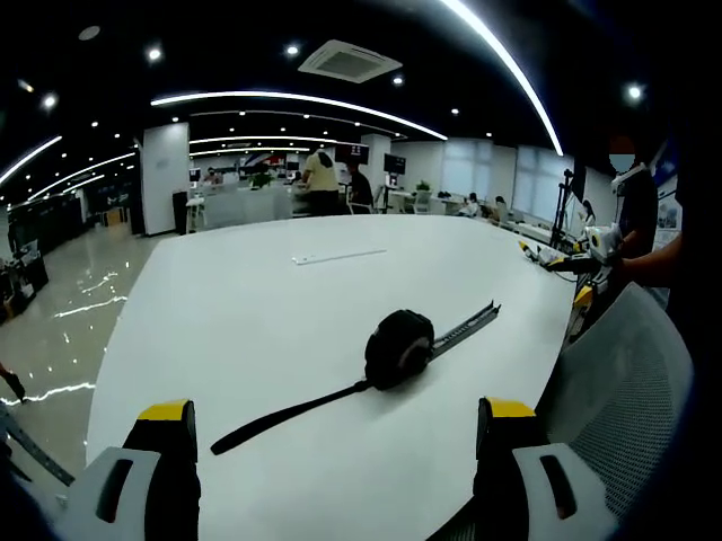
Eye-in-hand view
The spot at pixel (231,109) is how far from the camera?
11.5 feet.
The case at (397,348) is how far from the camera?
0.8 feet.
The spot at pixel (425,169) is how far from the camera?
20.8 feet.
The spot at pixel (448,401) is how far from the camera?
0.8 feet.
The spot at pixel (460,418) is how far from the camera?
0.7 feet.
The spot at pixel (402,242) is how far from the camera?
2.7 feet.
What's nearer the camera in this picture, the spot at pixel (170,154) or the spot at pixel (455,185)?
The spot at pixel (170,154).
